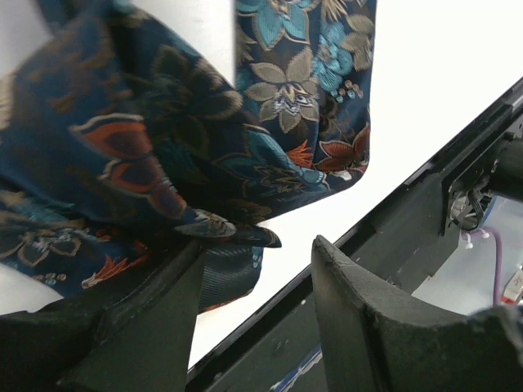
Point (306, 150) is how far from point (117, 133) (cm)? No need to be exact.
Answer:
~8 cm
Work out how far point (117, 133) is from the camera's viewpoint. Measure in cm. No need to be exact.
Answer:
~9 cm
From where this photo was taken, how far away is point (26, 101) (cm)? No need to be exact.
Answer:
~8 cm
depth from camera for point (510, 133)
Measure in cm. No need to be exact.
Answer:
~35 cm
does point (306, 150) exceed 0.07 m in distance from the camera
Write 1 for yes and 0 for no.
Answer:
1
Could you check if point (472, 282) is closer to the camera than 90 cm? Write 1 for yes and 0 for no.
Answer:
1
